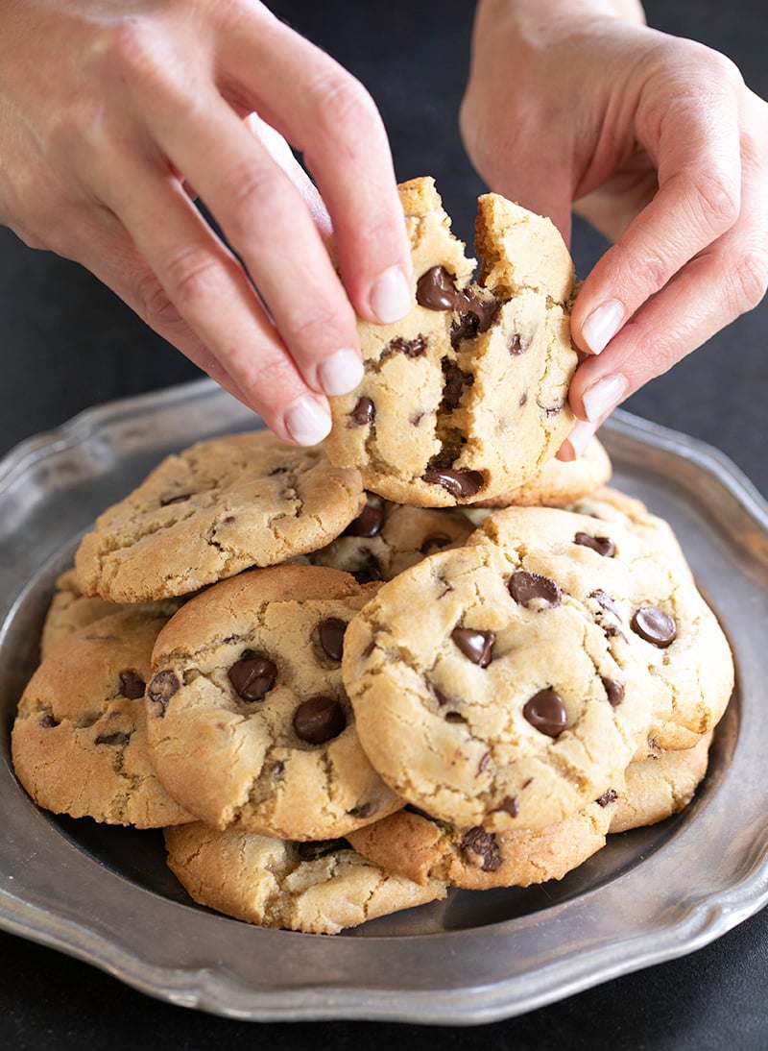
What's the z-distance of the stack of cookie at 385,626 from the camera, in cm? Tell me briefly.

The distance from the camera to the stack of cookie at 385,626 is 35.6 centimetres.

